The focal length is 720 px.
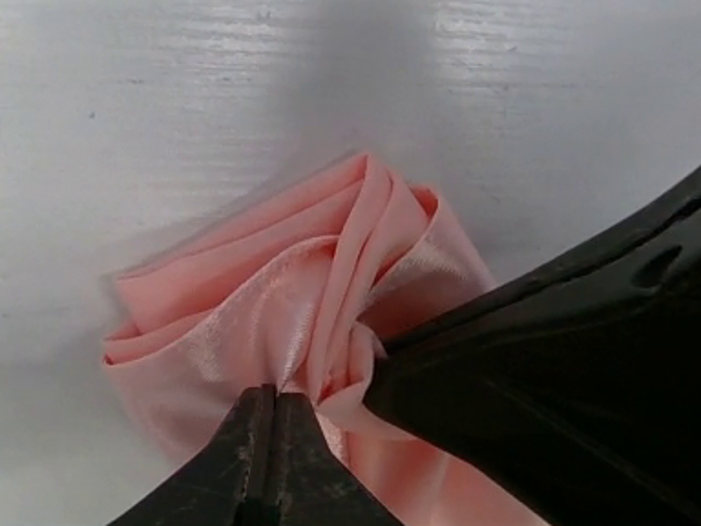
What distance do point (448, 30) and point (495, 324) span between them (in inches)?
2.98

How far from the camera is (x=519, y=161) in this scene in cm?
18.8

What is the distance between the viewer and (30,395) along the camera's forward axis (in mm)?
152

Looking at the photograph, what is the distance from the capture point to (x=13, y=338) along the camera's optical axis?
0.487ft

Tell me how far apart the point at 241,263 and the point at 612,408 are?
0.079m

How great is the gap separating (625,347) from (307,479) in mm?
57

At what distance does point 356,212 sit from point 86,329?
6.5cm

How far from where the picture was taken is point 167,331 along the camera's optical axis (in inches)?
5.83

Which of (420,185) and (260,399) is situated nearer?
(260,399)

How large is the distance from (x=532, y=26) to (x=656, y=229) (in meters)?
0.083

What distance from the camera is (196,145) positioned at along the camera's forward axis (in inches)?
6.12

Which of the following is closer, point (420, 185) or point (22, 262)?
point (22, 262)

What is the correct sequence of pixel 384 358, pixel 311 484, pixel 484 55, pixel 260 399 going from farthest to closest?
pixel 484 55, pixel 384 358, pixel 260 399, pixel 311 484

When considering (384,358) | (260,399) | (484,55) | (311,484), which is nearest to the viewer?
(311,484)

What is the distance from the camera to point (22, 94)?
140 mm

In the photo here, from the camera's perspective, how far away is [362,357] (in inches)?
6.13

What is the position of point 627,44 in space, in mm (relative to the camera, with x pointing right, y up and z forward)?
(71, 56, 193)

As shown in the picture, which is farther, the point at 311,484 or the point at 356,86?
the point at 356,86

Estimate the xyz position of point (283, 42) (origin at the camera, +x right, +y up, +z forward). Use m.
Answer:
(-0.015, 0.047, 0.158)

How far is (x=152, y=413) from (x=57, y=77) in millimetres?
71

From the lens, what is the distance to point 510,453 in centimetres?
14.4

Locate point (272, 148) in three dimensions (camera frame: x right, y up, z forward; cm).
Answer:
(-1.8, 2.5, 16.2)

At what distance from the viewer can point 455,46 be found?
17.4 centimetres
